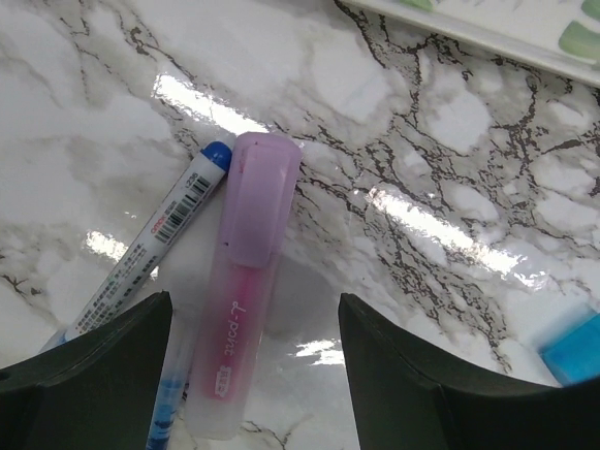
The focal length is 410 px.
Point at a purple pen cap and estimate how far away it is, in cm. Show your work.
Pixel: (263, 172)
Opposite edges: (210, 280), (269, 292)
Size in the image = sqrt((269 - 210)**2 + (292 - 280)**2) = 60 px
Physical size ~ 2.2 cm
Distance = focal length * physical size / size in the image = 410 * 2.2 / 60 = 15.0 cm
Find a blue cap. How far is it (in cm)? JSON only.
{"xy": [215, 152], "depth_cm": 13.8}
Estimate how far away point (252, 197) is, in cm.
13.7
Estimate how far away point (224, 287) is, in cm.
14.4
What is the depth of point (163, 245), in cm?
14.4
